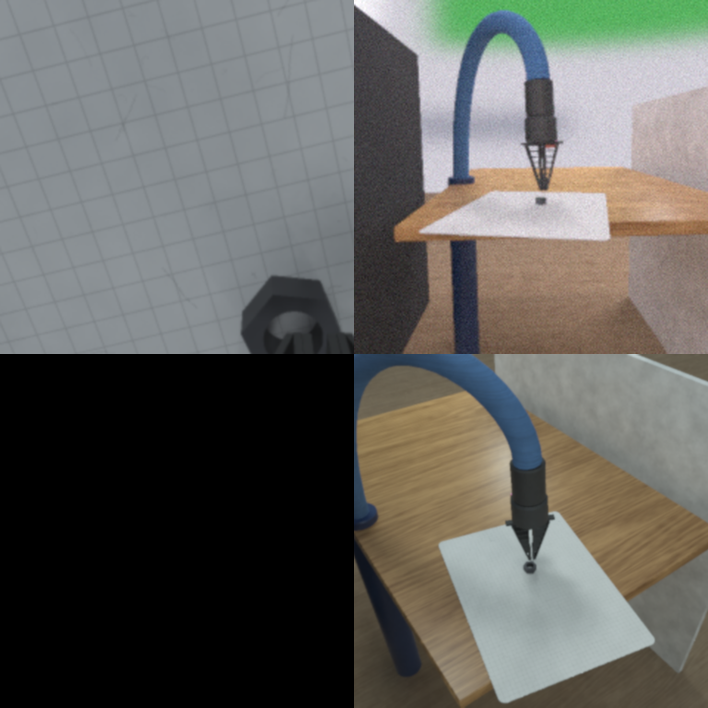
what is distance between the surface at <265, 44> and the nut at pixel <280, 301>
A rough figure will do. ~7 centimetres
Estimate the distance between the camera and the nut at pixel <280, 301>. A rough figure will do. ~12 centimetres
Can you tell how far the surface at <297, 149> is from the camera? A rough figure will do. ~12 centimetres
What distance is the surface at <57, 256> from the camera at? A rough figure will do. ~14 centimetres
